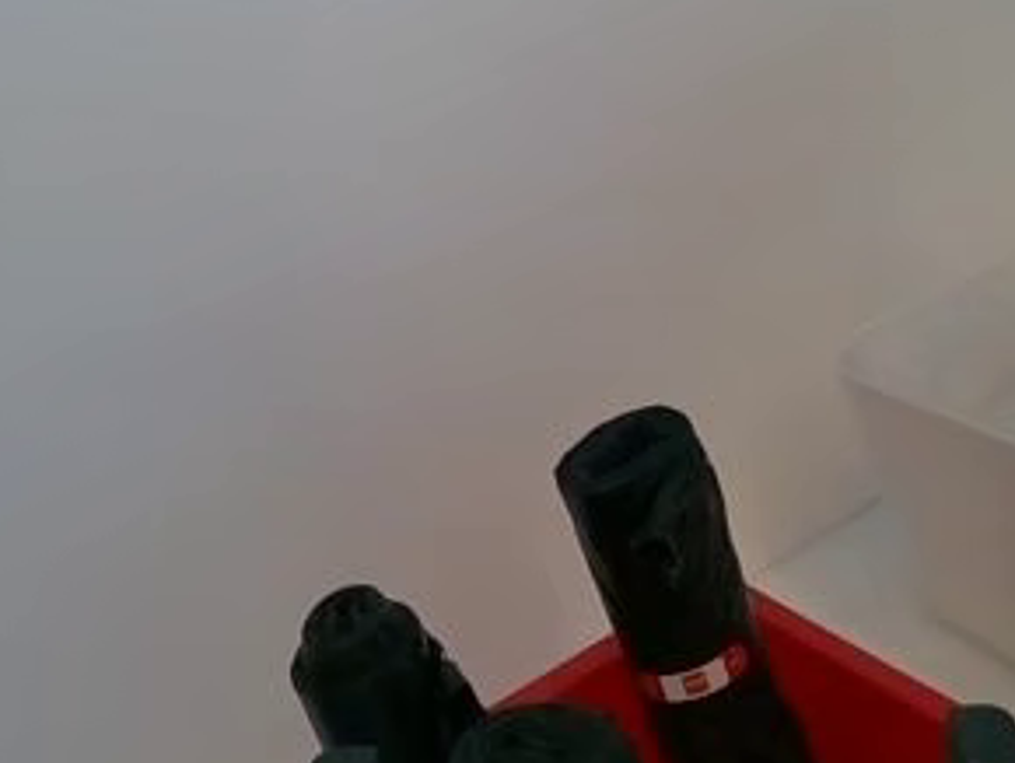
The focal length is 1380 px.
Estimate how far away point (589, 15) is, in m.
0.544
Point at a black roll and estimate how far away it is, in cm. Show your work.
Position in the image: (638, 481)
Edge pixels: (636, 668), (753, 622)
Span in the image = √((753 − 636)² + (668 − 622)²) = 126 px
Actual span ≈ 3.8 cm
Distance = focal length × actual span / span in the image = 1380 × 3.8 / 126 = 41.6 cm
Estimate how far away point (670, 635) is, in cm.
40.7
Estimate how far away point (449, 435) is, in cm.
54.7
